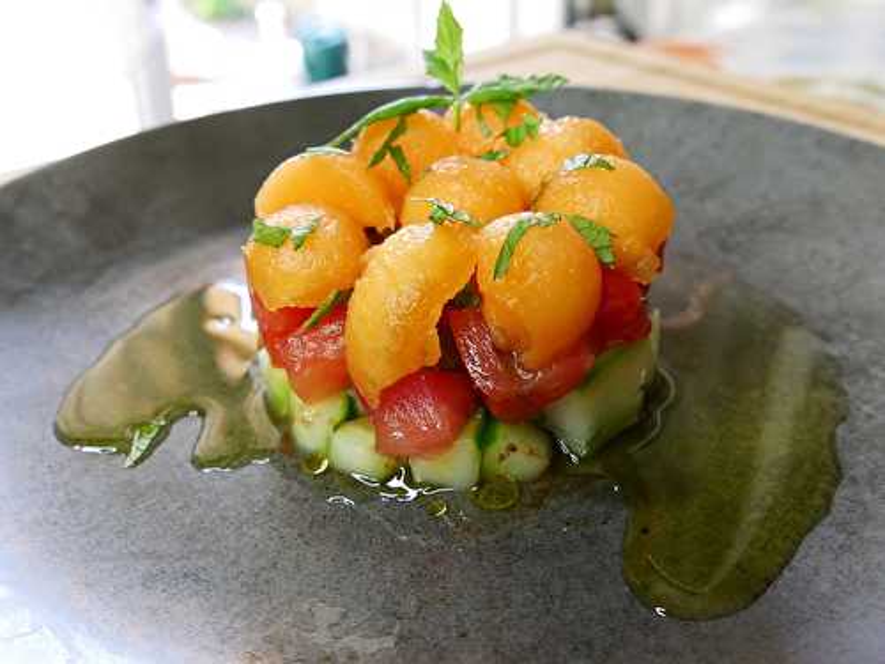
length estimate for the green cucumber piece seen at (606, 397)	26 millimeters
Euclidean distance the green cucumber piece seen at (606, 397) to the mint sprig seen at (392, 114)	61 millimeters
